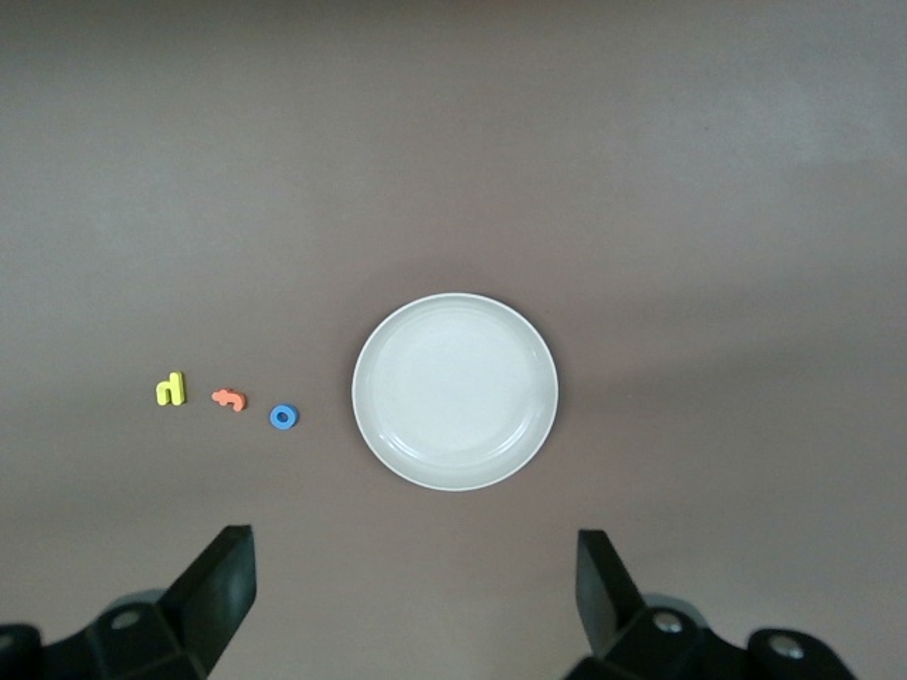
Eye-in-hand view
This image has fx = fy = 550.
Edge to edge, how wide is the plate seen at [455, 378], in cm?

19.8

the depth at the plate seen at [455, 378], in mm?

547

